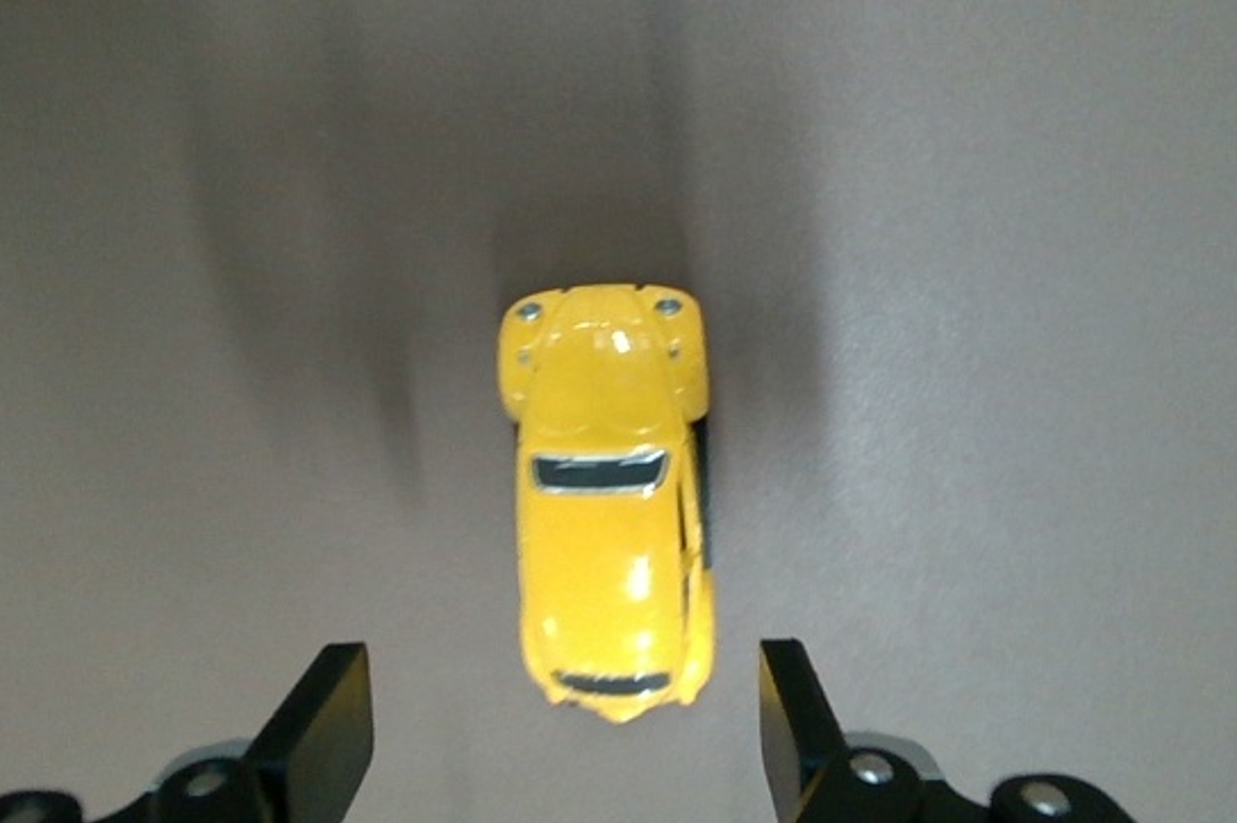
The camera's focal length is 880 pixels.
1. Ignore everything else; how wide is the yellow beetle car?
I'd say 3.7 centimetres.
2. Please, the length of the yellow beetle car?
About 9.1 centimetres.
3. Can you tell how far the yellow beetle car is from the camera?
It's roughly 16.9 centimetres from the lens.
